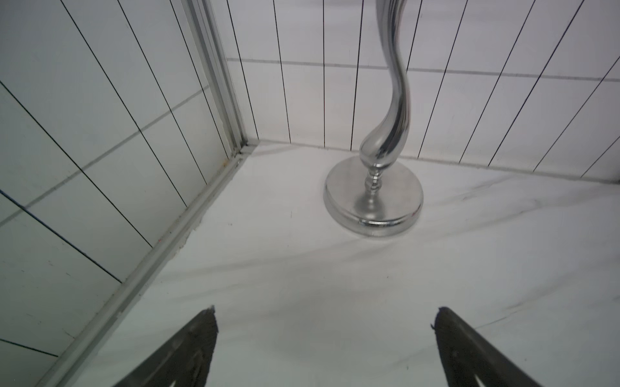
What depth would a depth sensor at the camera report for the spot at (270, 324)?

Depth: 21.3 cm.

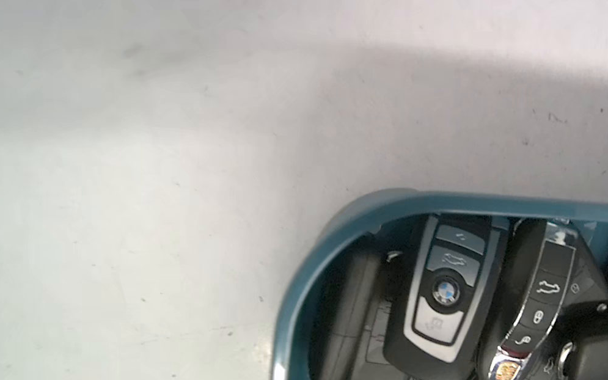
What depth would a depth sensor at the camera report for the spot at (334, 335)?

Depth: 16.1 cm.

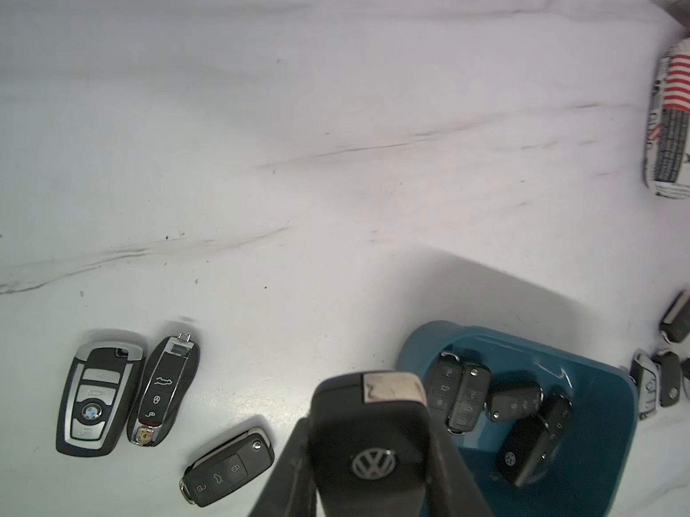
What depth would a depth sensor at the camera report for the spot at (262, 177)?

Depth: 24.1 cm.

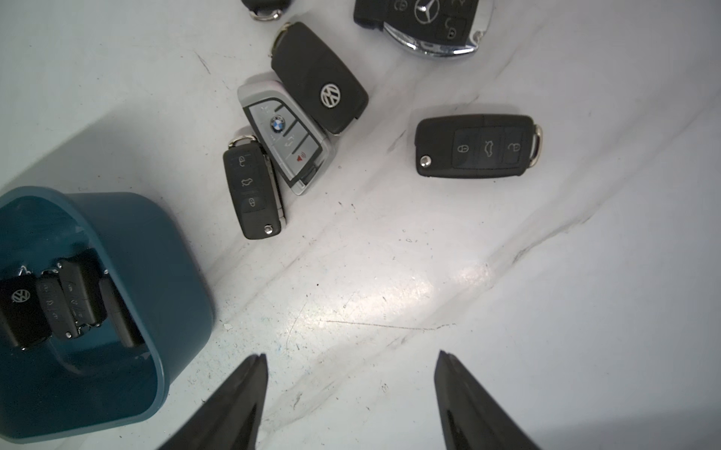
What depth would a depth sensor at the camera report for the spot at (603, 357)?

Depth: 16.8 cm.

